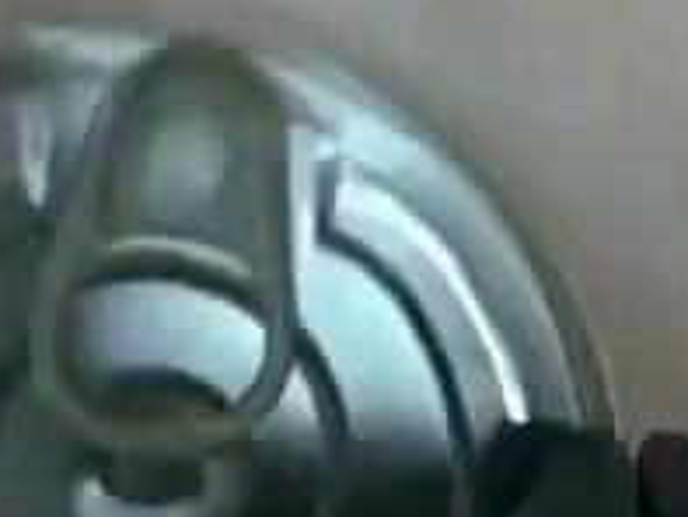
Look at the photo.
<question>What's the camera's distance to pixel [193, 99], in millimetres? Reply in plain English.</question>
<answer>From the lens, pixel [193, 99] is about 139 millimetres away.</answer>
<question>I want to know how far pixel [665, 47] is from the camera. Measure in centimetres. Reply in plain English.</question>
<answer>The camera is separated from pixel [665, 47] by 13.0 centimetres.</answer>
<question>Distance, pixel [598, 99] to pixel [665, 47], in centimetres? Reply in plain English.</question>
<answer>From pixel [598, 99] to pixel [665, 47] it is 1.0 centimetres.</answer>
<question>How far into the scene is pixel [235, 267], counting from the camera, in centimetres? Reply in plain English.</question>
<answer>Relative to the camera, pixel [235, 267] sits at a depth of 13.6 centimetres.</answer>
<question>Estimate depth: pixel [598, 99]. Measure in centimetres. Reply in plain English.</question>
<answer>From the lens, pixel [598, 99] is about 13.2 centimetres away.</answer>
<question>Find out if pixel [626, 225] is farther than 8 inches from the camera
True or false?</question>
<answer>False.</answer>
